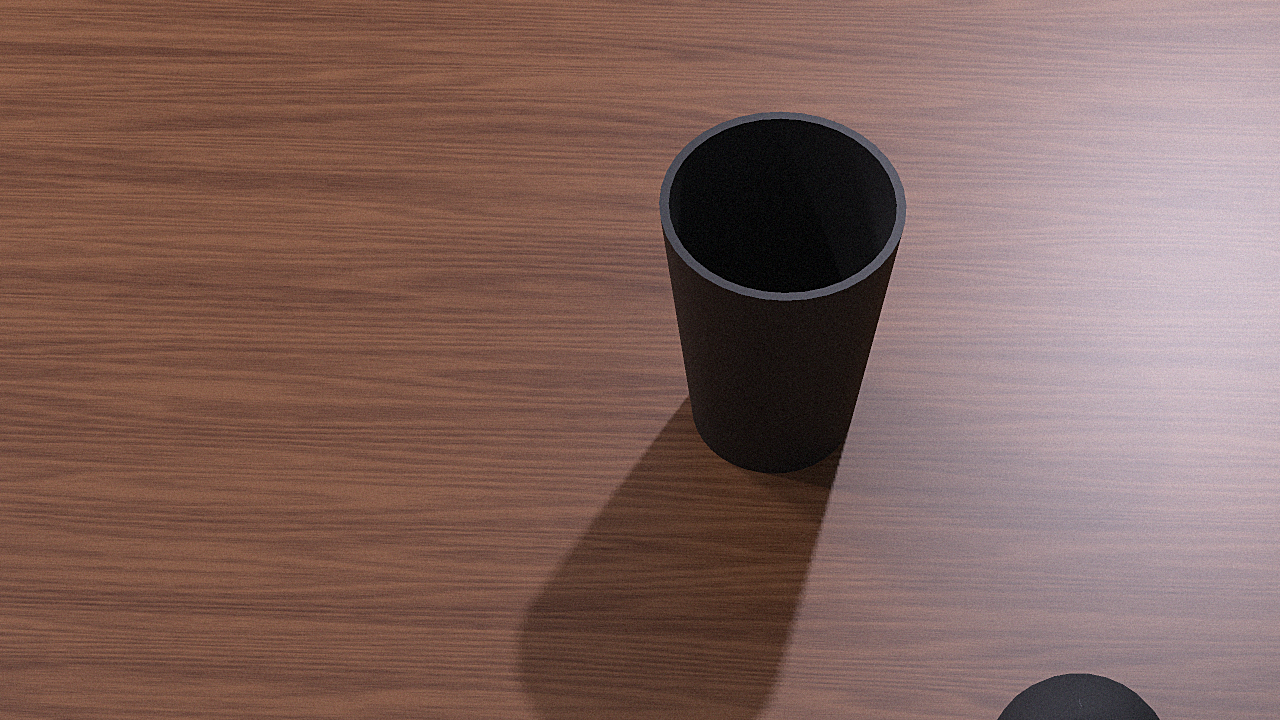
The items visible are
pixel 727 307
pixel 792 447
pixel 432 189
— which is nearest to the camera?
pixel 727 307

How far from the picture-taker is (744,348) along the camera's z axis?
105.0 centimetres

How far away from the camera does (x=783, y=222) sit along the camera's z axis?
1.100 metres

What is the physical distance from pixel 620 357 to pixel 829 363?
0.348ft

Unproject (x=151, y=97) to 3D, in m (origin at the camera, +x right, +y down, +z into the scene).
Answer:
(-0.177, -0.095, 1.216)

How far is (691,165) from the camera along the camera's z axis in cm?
106.3

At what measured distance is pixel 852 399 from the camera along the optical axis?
1099 millimetres

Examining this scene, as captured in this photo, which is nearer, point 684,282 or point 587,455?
point 684,282

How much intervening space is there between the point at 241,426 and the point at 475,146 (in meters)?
0.145

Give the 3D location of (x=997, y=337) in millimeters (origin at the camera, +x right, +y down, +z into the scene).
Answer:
(122, -8, 1149)

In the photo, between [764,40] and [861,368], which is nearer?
[861,368]

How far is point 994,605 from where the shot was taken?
1082mm

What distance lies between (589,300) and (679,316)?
92 mm

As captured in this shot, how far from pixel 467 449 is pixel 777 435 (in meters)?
0.106

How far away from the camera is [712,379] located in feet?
3.535

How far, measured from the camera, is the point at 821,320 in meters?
1.036

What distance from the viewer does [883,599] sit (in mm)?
1083
